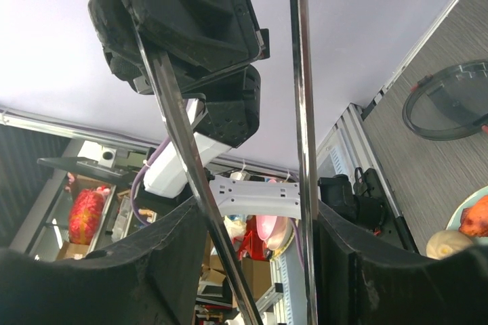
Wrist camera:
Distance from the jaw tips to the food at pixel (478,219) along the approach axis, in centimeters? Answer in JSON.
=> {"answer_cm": 10}
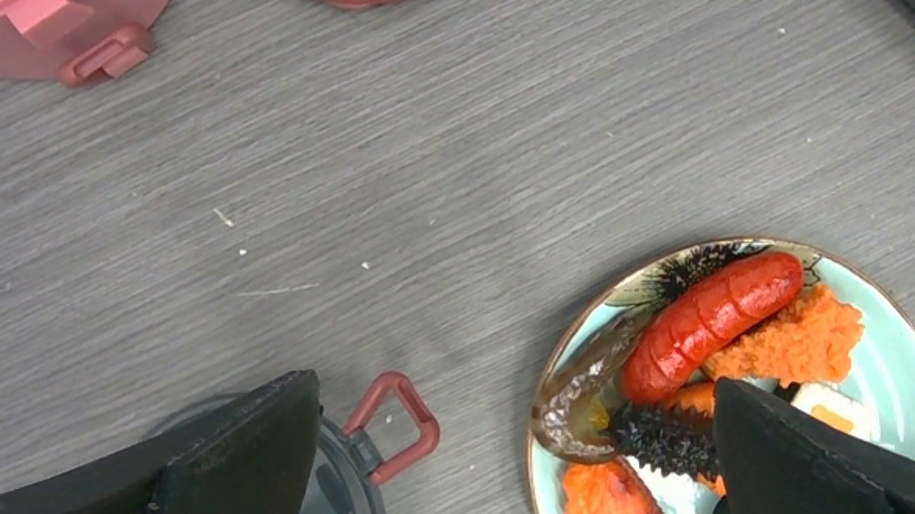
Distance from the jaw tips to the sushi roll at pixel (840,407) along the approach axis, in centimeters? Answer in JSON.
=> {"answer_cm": 8}
